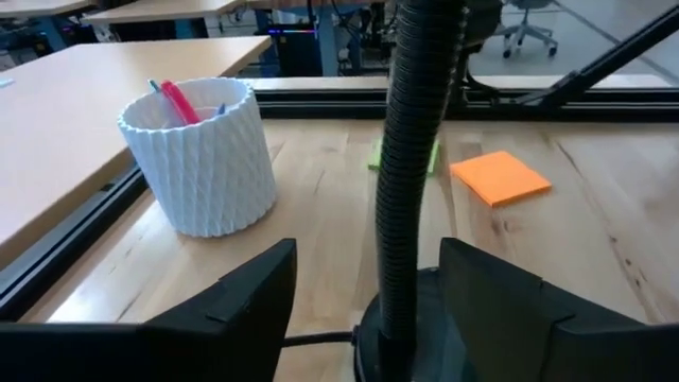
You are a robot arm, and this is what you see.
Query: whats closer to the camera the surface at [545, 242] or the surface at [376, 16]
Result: the surface at [545, 242]
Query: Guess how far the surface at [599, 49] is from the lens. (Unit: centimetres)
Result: about 268.8 centimetres
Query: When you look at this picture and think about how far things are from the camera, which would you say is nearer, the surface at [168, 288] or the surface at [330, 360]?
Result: the surface at [330, 360]
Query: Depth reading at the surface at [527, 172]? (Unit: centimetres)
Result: about 37.4 centimetres
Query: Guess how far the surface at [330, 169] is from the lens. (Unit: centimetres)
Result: about 41.8 centimetres
